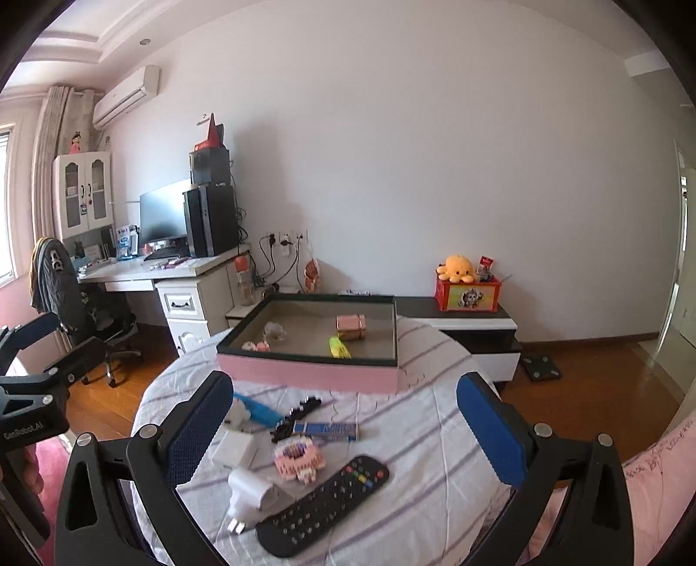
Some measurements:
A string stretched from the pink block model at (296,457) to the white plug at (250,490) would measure 3.1 inches.
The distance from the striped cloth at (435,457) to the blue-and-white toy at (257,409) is 9.0 inches.
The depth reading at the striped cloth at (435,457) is 9.7 inches.
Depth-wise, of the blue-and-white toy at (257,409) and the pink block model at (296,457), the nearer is the pink block model.
